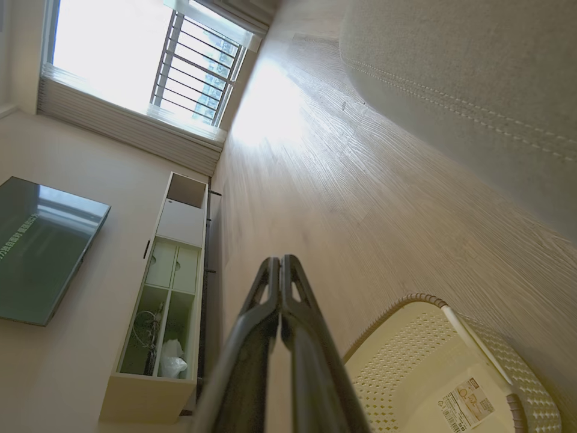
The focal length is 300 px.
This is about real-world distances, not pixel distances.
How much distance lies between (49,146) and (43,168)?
390 mm

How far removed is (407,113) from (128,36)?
3.537m

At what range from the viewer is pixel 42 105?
112.11 inches

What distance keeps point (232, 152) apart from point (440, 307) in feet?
8.719

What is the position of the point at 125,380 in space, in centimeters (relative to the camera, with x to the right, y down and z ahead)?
(-65.0, 65.9, 116.0)

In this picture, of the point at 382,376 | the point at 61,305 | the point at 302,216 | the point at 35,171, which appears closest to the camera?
the point at 382,376

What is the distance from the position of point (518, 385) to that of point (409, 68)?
35.3cm

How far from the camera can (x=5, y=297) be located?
1.373 m

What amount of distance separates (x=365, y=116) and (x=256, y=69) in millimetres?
2345

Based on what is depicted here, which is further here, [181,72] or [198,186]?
[181,72]

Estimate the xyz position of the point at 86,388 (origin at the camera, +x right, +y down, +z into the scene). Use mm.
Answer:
(-942, 804, 1339)

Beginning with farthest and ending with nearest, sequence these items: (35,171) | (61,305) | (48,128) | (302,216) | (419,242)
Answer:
(48,128) → (35,171) → (61,305) → (302,216) → (419,242)

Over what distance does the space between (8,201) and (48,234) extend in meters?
0.382

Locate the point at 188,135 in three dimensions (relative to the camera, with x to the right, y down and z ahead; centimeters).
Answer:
(-110.9, -89.8, 327.5)

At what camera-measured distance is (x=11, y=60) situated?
8.425 feet

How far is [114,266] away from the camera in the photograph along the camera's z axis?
192.5 centimetres

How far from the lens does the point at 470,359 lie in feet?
1.498

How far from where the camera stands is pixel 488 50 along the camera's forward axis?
17.0 cm

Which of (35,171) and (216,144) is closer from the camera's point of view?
(35,171)

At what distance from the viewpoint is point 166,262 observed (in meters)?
1.764

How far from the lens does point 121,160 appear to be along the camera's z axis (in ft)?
9.606

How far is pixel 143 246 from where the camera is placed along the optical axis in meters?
2.173

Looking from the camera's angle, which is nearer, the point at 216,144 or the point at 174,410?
the point at 174,410
